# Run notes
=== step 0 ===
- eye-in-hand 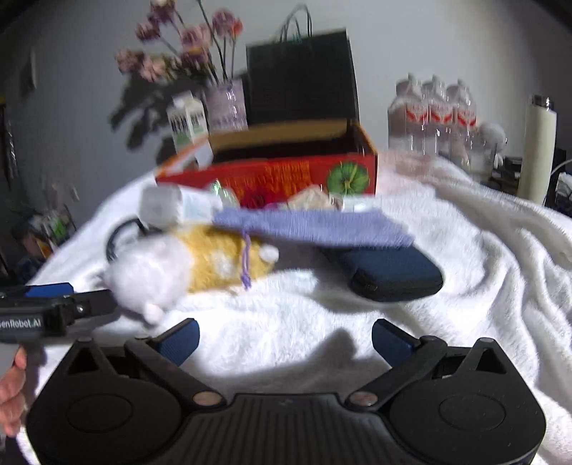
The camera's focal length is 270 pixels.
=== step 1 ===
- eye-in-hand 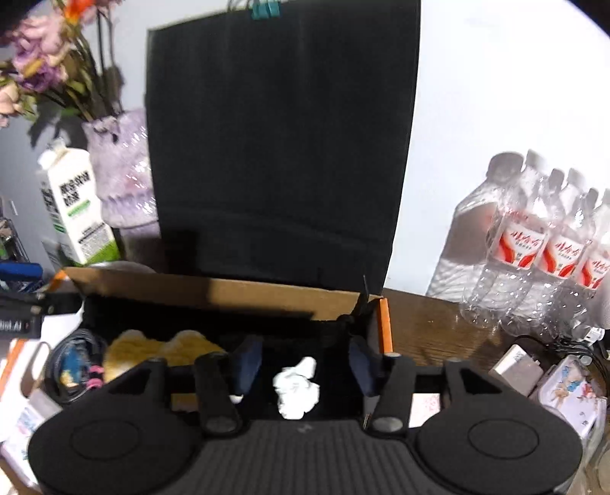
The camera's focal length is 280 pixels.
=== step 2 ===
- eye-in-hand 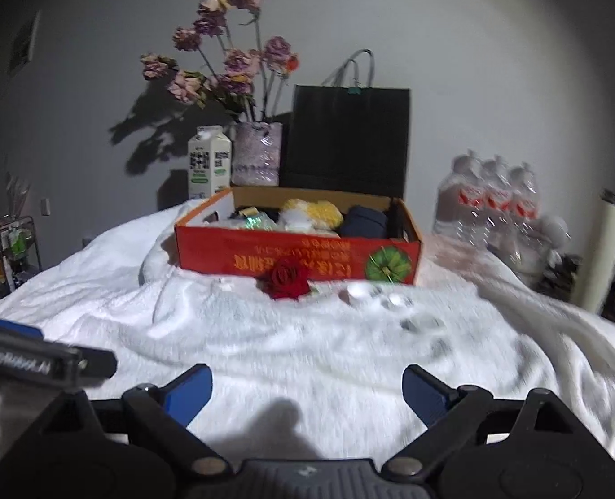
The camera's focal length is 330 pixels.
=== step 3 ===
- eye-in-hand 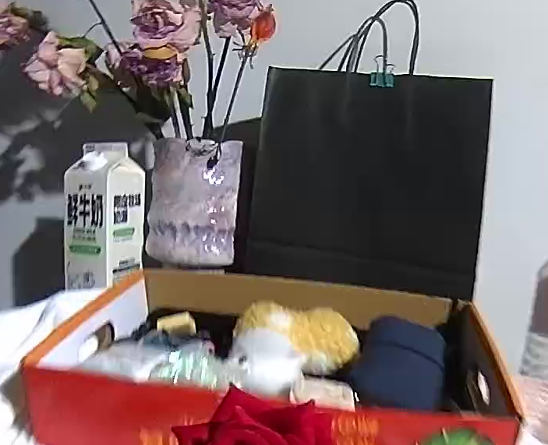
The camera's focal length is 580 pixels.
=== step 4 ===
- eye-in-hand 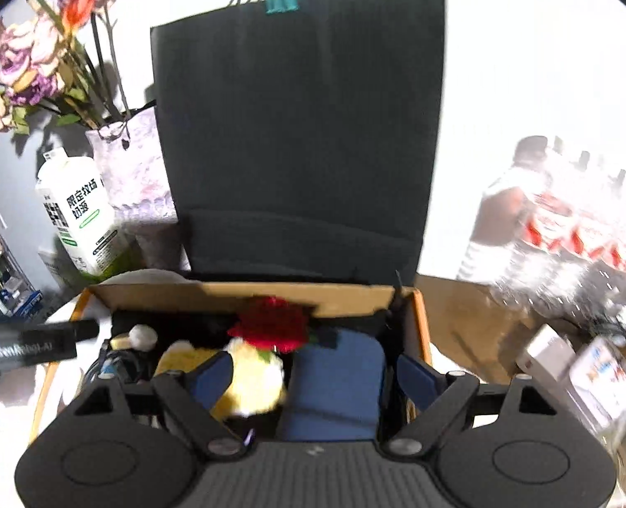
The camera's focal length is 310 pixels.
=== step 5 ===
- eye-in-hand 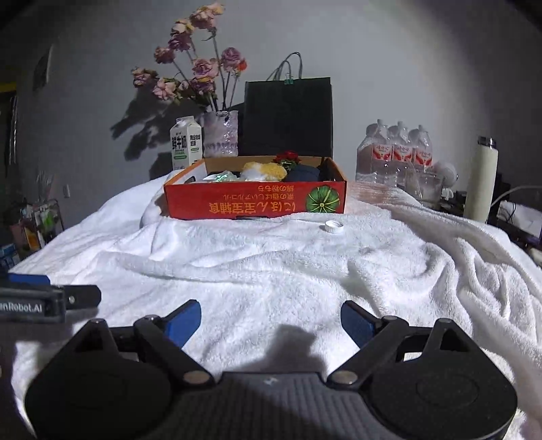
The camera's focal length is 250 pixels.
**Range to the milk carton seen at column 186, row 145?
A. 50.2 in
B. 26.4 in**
B

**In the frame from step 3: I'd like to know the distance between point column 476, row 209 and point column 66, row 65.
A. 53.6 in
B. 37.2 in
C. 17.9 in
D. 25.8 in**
C

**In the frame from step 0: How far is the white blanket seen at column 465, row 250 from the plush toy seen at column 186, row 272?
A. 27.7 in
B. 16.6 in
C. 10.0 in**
C

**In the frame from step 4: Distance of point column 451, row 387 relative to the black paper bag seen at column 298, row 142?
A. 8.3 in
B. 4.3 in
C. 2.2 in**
A

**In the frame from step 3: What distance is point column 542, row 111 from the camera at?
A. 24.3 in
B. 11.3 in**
A

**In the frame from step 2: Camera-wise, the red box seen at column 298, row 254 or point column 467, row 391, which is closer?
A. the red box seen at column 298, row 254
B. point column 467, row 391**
B

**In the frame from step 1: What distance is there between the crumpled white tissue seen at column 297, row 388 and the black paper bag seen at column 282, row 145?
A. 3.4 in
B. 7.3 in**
B

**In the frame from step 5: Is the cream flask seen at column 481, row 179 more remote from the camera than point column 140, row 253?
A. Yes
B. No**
A

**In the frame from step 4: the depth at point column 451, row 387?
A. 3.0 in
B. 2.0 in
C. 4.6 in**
A

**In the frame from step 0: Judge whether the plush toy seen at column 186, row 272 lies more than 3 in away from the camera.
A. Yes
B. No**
A

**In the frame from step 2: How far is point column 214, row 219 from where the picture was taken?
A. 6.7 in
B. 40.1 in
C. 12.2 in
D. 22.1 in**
D

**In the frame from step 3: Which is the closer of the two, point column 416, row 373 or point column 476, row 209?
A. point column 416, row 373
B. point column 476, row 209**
A

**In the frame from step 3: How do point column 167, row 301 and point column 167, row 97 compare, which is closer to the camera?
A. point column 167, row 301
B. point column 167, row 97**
A

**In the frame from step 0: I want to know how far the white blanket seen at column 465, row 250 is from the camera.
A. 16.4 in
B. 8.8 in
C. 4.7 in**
B

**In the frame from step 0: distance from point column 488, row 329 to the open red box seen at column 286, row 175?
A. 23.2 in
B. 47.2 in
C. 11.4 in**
C

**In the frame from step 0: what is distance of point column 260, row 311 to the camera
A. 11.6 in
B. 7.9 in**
B

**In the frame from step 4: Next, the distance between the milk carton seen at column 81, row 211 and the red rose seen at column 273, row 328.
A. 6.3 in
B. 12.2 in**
B

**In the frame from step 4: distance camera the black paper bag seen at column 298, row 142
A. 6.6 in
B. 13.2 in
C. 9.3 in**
C

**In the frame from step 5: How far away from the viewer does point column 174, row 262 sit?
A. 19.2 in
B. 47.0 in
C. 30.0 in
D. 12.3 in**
D

